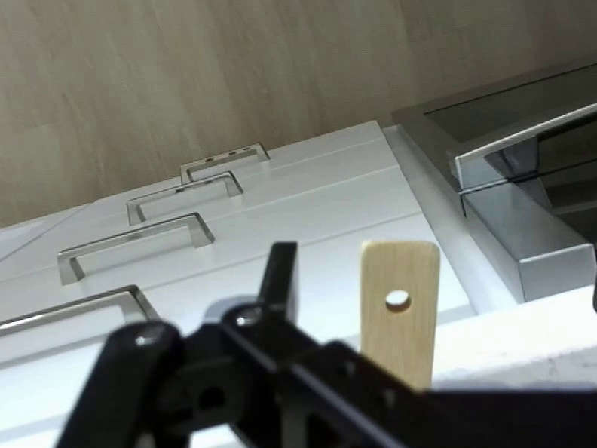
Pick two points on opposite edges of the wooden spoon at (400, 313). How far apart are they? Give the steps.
Real span: about 2.4 cm
Edge pixels: (359, 312), (436, 315)
Span in the image = sqrt((436 - 359)^2 + (315 - 312)^2) = 77 px
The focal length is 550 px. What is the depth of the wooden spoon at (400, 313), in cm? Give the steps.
Distance = focal length * real span / span in the image = 550 * 2.4 / 77 = 17.1 cm
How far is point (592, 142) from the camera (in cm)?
41.1
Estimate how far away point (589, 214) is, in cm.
31.5
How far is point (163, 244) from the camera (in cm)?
54.1
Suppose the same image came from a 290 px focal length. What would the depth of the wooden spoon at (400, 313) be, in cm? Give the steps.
Distance = focal length * real span / span in the image = 290 * 2.4 / 77 = 9.0 cm
